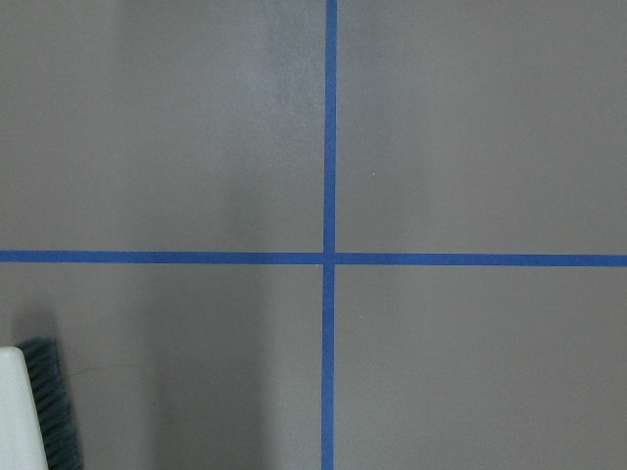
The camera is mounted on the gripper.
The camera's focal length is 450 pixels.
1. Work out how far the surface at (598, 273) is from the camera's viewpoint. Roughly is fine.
38 centimeters.
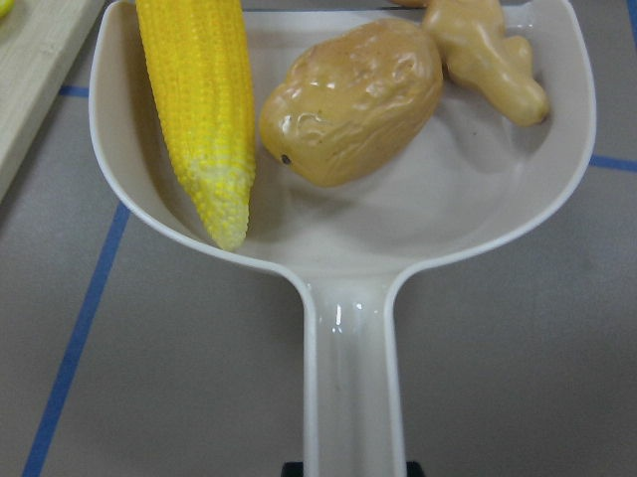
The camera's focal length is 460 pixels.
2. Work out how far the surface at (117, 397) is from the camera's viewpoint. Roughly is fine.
28 centimeters.
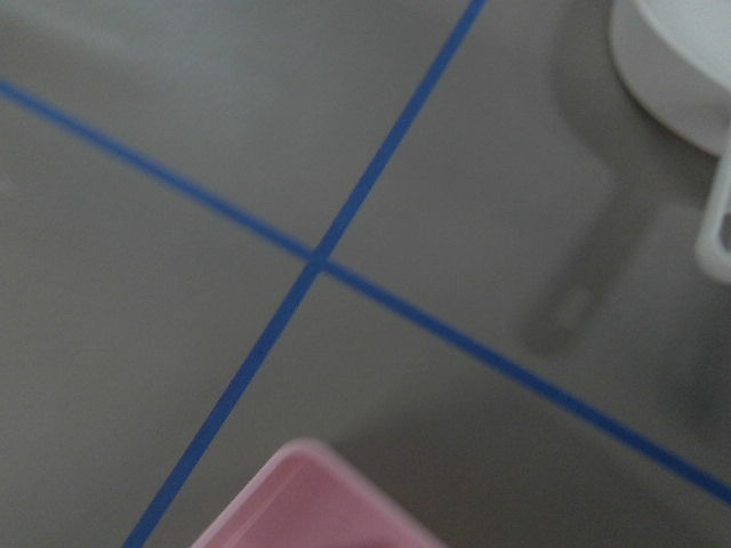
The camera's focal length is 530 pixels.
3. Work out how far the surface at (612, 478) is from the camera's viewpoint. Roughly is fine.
31 centimeters.
